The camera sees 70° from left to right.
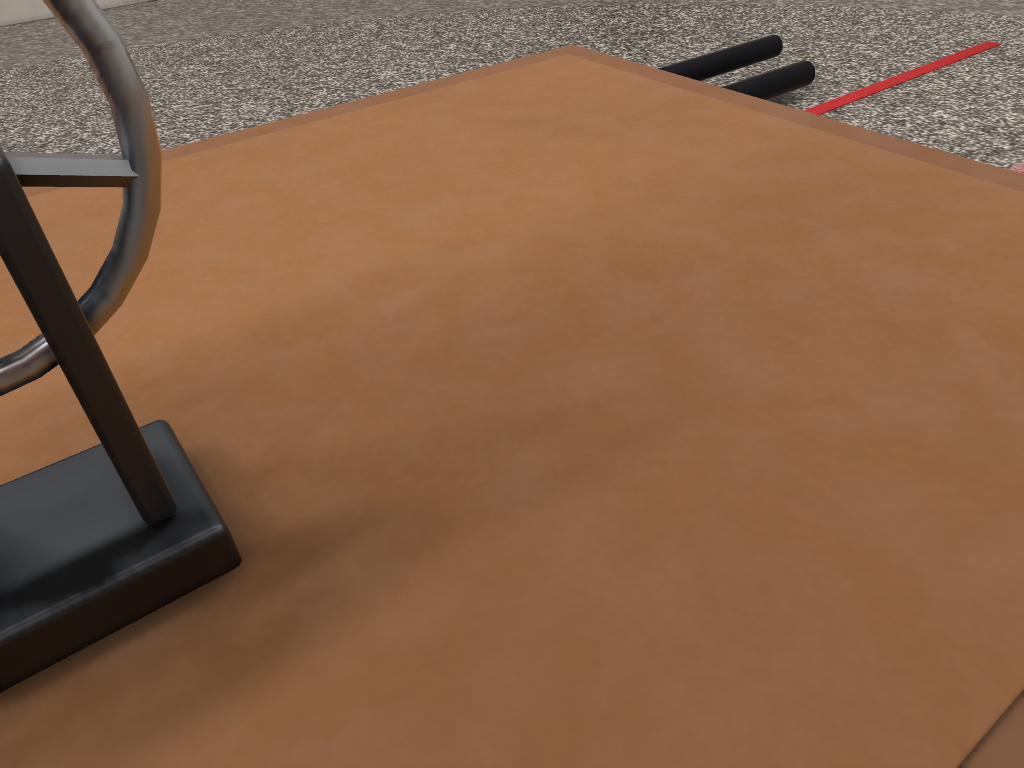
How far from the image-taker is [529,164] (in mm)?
706

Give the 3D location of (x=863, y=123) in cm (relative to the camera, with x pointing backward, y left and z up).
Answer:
(-296.2, -141.2, 104.6)

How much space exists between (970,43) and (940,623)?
14.603ft

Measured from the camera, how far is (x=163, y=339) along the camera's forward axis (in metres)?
0.500

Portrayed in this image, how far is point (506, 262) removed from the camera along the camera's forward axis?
1.841 feet

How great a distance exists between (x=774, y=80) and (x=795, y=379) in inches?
119.31

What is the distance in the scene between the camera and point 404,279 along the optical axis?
548 mm

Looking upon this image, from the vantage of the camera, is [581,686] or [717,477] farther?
[717,477]

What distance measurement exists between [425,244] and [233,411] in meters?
0.221

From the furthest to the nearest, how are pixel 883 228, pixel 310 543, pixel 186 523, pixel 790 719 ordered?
pixel 883 228 > pixel 310 543 > pixel 186 523 > pixel 790 719

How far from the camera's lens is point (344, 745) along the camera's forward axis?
280 millimetres

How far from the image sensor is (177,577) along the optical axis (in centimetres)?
32.9

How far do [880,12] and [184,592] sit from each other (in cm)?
511.9

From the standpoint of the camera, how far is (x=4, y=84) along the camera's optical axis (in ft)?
12.968

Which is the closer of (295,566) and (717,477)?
(295,566)

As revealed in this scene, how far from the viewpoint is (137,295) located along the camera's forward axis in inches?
21.55

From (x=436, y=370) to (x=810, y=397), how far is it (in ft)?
0.729

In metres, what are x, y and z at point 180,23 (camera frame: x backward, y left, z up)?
(-4.897, 2.201, 2.394)

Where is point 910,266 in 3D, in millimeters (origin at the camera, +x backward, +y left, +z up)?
(-530, -287, 85)

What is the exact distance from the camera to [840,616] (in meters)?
0.313

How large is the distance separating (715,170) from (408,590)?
0.505m

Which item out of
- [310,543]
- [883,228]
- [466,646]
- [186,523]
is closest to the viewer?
[466,646]

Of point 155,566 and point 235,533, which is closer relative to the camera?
point 155,566
